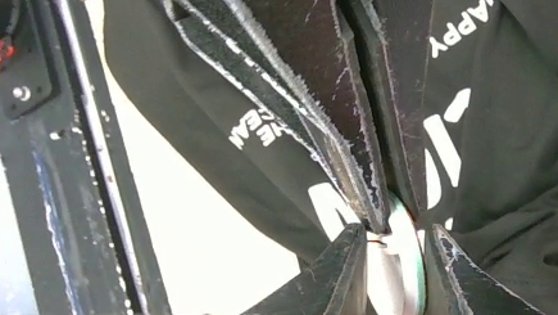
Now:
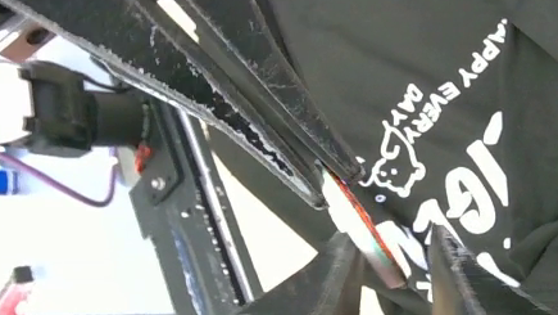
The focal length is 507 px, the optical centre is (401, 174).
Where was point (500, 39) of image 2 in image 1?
[480, 15]
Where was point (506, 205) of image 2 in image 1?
[455, 185]
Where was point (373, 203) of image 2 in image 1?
[309, 161]
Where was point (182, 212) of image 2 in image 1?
[52, 133]
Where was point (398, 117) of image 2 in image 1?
hidden
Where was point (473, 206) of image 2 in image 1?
hidden
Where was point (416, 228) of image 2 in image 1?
hidden
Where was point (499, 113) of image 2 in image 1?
[467, 91]
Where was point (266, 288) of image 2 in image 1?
[154, 235]
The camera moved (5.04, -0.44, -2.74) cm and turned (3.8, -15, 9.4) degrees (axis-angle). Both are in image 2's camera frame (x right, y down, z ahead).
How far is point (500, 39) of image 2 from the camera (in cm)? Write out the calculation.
Match in image 1: (480, 15)
Lens distortion: small
Corrected for the turn = (480, 15) rotated by (-3.8, 15, -9.4) degrees = (595, 19)
Shift in x = 595 - 500 = 95 px
Pixels from centre = 595 - 401 = 194 px
Depth = (focal length · move right - pixels from centre · move ahead) / shift = (507 · 5.04 - 194 · (-2.74)) / 95 = (2555.28 - (-531.56)) / 95 = 3086.84 / 95 = 32.5 cm
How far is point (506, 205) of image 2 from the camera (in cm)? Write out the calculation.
Match in image 1: (455, 185)
Lens distortion: small
Corrected for the turn = (455, 185) rotated by (-3.8, 15, -9.4) degrees = (600, 200)
Shift in x = 600 - 506 = 94 px
Pixels from centre = 600 - 401 = 199 px
Depth = (focal length · move right - pixels from centre · move ahead) / shift = (507 · 5.04 - 199 · (-2.74)) / 94 = (2555.28 - (-545.26)) / 94 = 3100.54 / 94 = 33.0 cm
